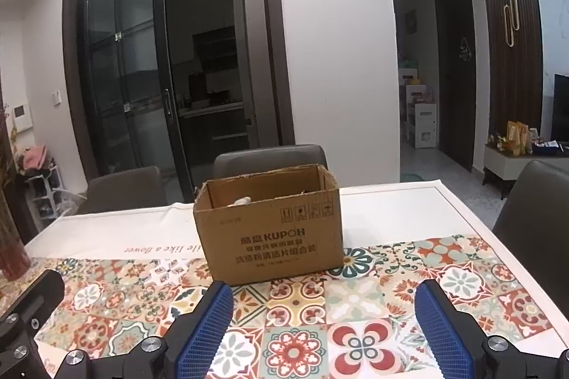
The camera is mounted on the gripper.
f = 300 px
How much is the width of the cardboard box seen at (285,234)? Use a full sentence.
From the image, the width of the cardboard box seen at (285,234) is estimated at 22.6 centimetres.
